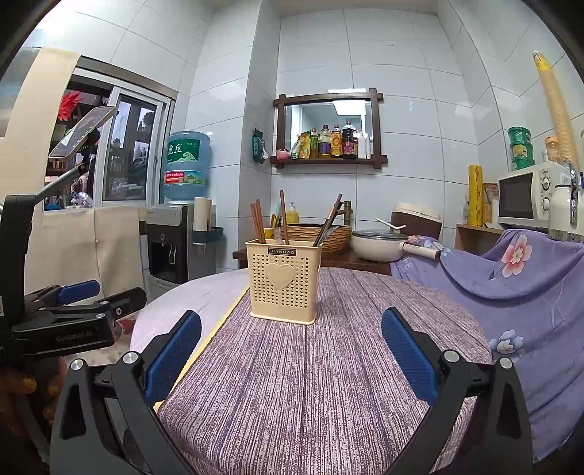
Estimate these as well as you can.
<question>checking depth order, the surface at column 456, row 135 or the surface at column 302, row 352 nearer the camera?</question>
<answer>the surface at column 302, row 352</answer>
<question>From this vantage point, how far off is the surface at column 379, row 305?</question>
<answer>49.8 centimeters</answer>
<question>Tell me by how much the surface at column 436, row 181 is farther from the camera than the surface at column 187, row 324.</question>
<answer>107.6 centimeters</answer>
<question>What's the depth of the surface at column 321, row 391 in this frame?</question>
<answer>23.3 centimeters</answer>
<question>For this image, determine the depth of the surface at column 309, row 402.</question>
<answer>21.4 centimeters</answer>
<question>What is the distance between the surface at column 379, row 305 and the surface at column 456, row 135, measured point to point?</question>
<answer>136.6 centimeters</answer>
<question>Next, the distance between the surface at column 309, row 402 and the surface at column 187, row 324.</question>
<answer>20.0 centimeters</answer>
